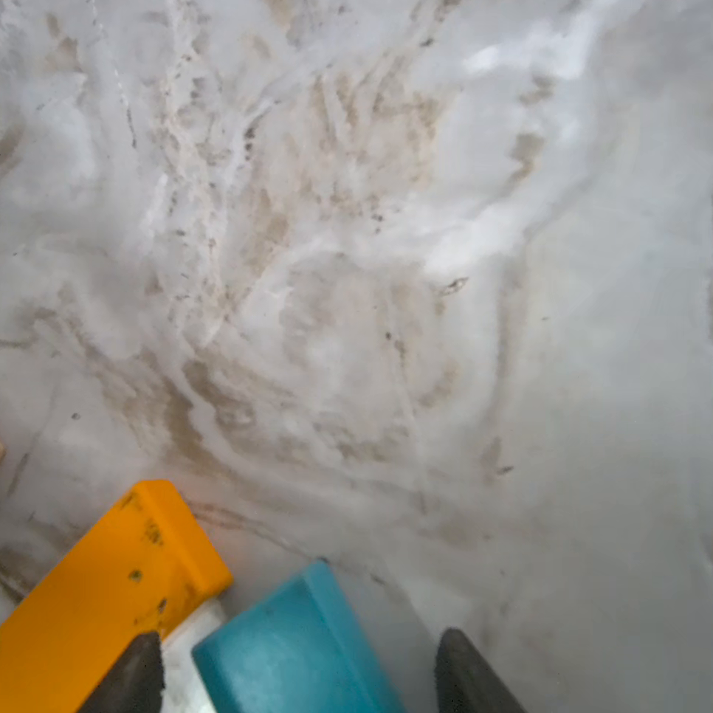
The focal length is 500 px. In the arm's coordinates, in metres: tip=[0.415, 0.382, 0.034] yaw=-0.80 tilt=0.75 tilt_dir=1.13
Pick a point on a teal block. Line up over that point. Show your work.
Teal block: pixel (306, 704)
Spot straight below the gripper: (302, 661)
Error right in the picture ~ 0.001 m
Error up in the picture ~ -0.006 m
Picture right, in the arm's axes = (cos(yaw), sin(yaw)) = (cos(-0.80), sin(-0.80)) = (0.697, -0.717)
Picture up, in the arm's axes = (-sin(yaw), cos(yaw)) = (0.717, 0.697)
Move = error right * picture right + error up * picture up = 0.001 * (0.697, -0.717) + (-0.006) * (0.717, 0.697) = (-0.004, -0.005) m
New position = tip + move = (0.415, 0.382) + (-0.004, -0.005) = (0.411, 0.377) m
Distance to move = sqrt((-0.004)**2 + (-0.005)**2) = 0.006 m
Lined up before the move (within 0.02 m)? 0.006 < 0.02, so yes
